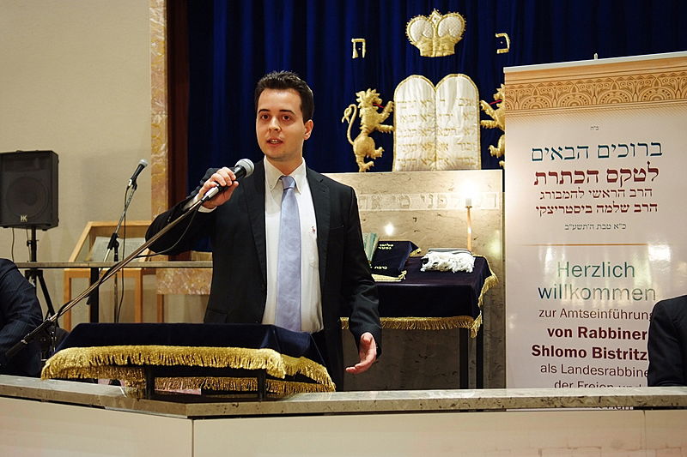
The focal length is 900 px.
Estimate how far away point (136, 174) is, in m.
5.33
